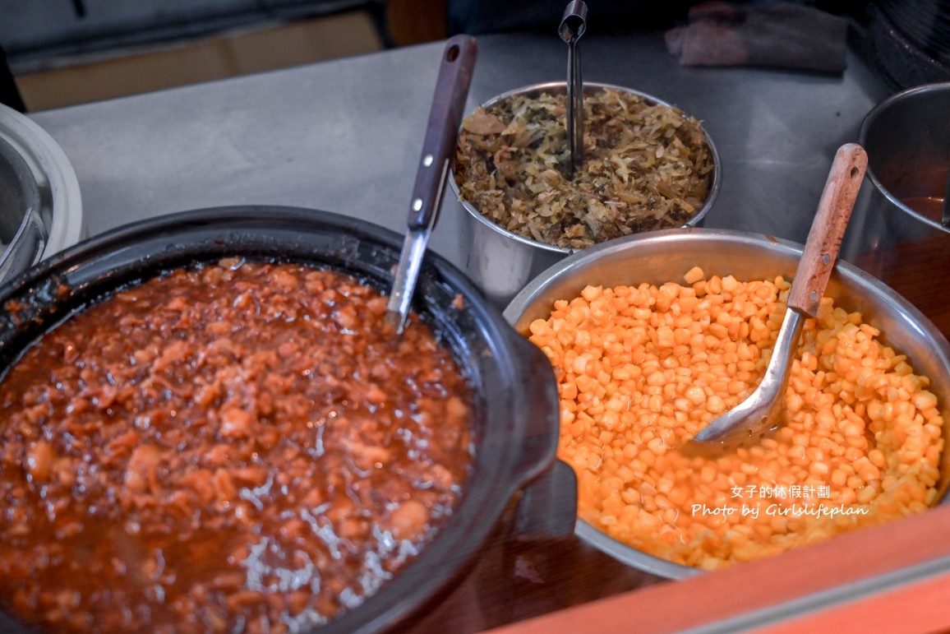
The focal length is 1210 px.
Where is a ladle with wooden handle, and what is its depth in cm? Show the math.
Pixel: (796, 303)
Opposite edges: (736, 443), (862, 150)
Span in pixels = √((862 − 736)² + (443 − 150)²) = 319 px
True span ≈ 18.2 cm
Depth = focal length × true span ÷ span in pixels = 1210 × 18.2 ÷ 319 = 69.0 cm
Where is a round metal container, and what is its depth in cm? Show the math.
Pixel: (522, 253)
Opposite edges: (467, 272), (671, 107)
Span in pixels = √((671 − 467)² + (272 − 107)²) = 262 px
True span ≈ 16.8 cm
Depth = focal length × true span ÷ span in pixels = 1210 × 16.8 ÷ 262 = 77.6 cm
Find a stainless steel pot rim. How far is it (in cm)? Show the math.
Pixel: (706, 235)
Opposite edges: (531, 280), (933, 326)
Span in pixels = √((933 − 531)² + (326 − 280)²) = 405 px
True span ≈ 24.5 cm
Depth = focal length × true span ÷ span in pixels = 1210 × 24.5 ÷ 405 = 73.2 cm
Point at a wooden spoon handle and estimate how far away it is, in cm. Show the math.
Pixel: (827, 229)
Opposite edges: (801, 311), (856, 144)
Span in pixels = √((856 − 801)² + (311 − 144)²) = 176 px
True span ≈ 10.1 cm
Depth = focal length × true span ÷ span in pixels = 1210 × 10.1 ÷ 176 = 69.4 cm
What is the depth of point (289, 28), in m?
0.814
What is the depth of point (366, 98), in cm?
82.5
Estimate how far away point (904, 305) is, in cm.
70.4
